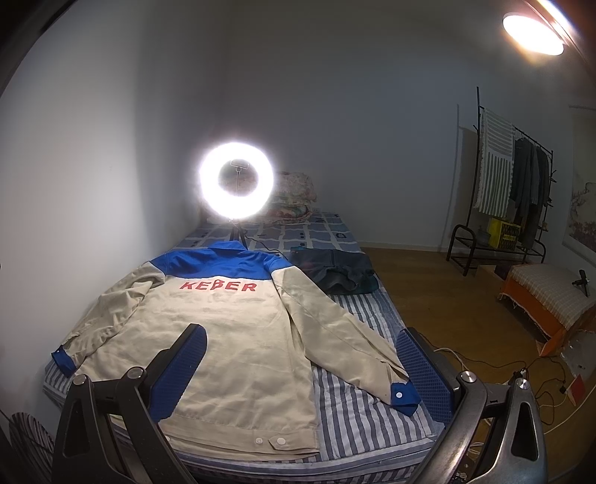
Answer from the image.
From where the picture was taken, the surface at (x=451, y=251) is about 2.139m away.
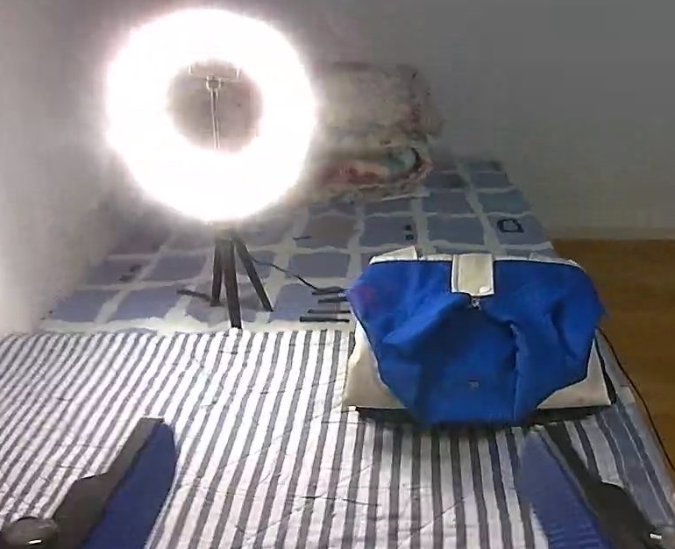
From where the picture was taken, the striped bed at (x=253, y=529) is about 0.481m away.
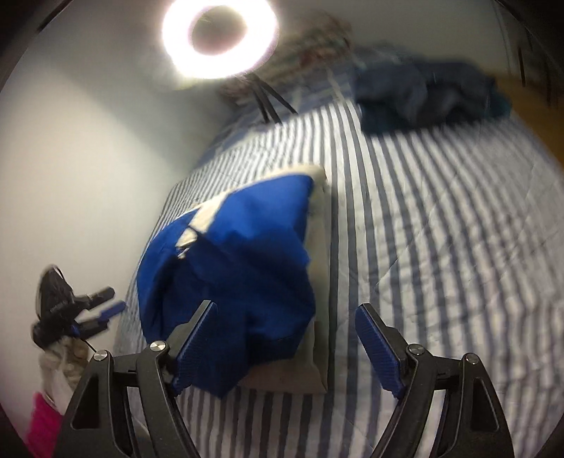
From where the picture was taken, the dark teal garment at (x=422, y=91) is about 0.234m away.
